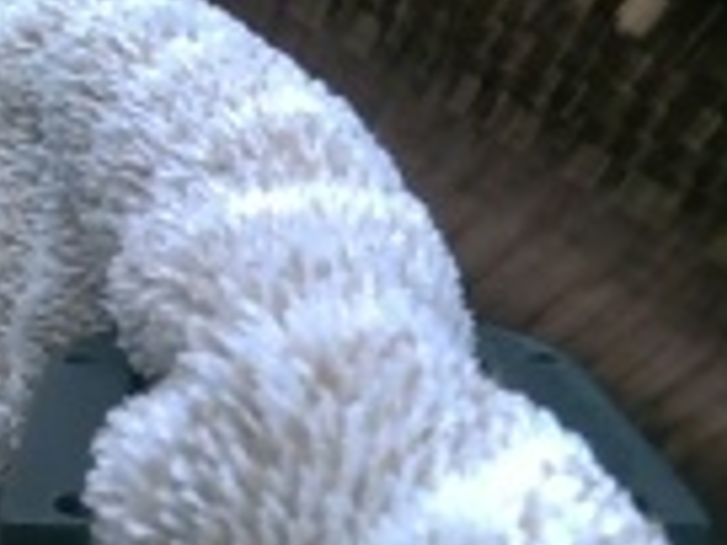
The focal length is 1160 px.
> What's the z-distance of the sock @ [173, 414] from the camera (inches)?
3.1 inches
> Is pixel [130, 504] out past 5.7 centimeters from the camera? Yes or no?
yes
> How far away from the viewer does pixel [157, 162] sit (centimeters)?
9.5 centimeters
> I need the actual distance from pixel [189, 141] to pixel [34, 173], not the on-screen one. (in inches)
0.9 inches
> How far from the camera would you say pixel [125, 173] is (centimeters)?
9.6 centimeters
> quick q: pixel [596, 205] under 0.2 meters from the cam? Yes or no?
no
